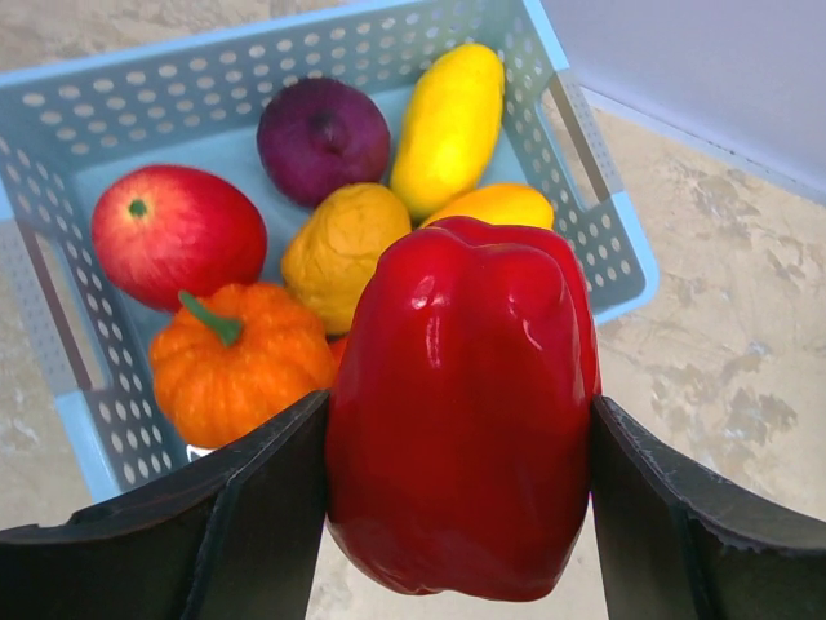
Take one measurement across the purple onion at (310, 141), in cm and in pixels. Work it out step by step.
Physical size ≈ 7.3 cm
Endpoints: (262, 161), (381, 113)
Size in the image = √((381 - 262)² + (161 - 113)²) = 128 px
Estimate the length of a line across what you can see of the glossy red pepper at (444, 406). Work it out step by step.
Physical size ≈ 5.9 cm
Endpoints: (331, 396), (590, 420)
Size in the image = √((590 - 331)² + (420 - 396)²) = 260 px
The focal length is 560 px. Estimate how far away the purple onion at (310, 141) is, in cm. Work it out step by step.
Distance = focal length · physical size / size in the image = 560 · 7.3 / 128 = 31.9 cm
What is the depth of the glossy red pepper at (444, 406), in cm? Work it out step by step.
Distance = focal length · physical size / size in the image = 560 · 5.9 / 260 = 12.7 cm
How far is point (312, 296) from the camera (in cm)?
29.8
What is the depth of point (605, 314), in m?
0.307
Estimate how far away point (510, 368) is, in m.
0.115
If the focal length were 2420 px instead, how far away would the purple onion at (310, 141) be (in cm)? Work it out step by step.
Distance = focal length · physical size / size in the image = 2420 · 7.3 / 128 = 138.0 cm
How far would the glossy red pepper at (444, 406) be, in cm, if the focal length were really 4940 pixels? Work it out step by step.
Distance = focal length · physical size / size in the image = 4940 · 5.9 / 260 = 112.1 cm
